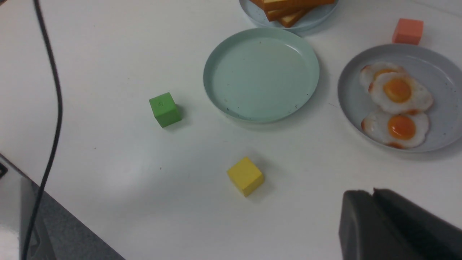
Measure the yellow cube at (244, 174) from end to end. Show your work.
True size ~ 4.4 cm
Endpoints: (235, 164), (256, 188)
Size in the image = sqrt((256 - 235)**2 + (188 - 164)**2) = 32 px
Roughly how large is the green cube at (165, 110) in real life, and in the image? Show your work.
True size ~ 4.8 cm
Endpoints: (159, 95), (171, 124)
Size in the image = sqrt((171 - 159)**2 + (124 - 95)**2) = 31 px
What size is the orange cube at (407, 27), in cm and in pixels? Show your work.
True size ~ 3.9 cm
Endpoints: (406, 43), (409, 19)
Size in the image = sqrt((409 - 406)**2 + (43 - 19)**2) = 24 px
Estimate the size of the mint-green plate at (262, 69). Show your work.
True size ~ 18.7 cm
Endpoints: (203, 75), (318, 75)
Size in the image = 318 - 203 = 115 px
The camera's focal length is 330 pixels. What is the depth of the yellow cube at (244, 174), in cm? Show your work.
Depth = focal length * true size / size in the image = 330 * 4.4 / 32 = 45.4 cm
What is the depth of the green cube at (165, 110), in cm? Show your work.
Depth = focal length * true size / size in the image = 330 * 4.8 / 31 = 51.1 cm
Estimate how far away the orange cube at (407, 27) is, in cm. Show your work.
Depth = focal length * true size / size in the image = 330 * 3.9 / 24 = 53.6 cm
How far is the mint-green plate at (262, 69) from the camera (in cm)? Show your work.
Depth = focal length * true size / size in the image = 330 * 18.7 / 115 = 53.7 cm
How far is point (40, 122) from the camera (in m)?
0.568
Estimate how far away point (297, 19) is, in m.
0.581
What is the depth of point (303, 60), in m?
0.548
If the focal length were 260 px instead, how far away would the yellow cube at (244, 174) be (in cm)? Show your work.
Depth = focal length * true size / size in the image = 260 * 4.4 / 32 = 35.8 cm
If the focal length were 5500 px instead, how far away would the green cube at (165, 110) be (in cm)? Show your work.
Depth = focal length * true size / size in the image = 5500 * 4.8 / 31 = 851.6 cm
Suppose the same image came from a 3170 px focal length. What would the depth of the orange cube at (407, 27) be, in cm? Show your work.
Depth = focal length * true size / size in the image = 3170 * 3.9 / 24 = 515.1 cm
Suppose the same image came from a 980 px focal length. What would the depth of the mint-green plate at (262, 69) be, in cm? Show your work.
Depth = focal length * true size / size in the image = 980 * 18.7 / 115 = 159.4 cm
